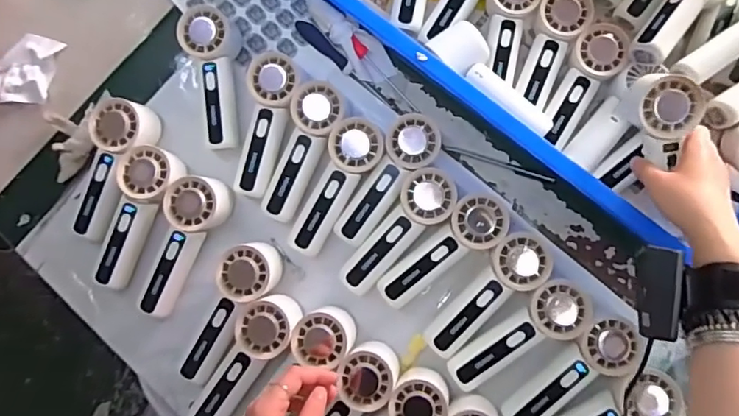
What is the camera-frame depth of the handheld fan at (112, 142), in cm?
58.1
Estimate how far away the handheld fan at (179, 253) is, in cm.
56.9
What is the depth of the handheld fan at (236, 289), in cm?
55.7
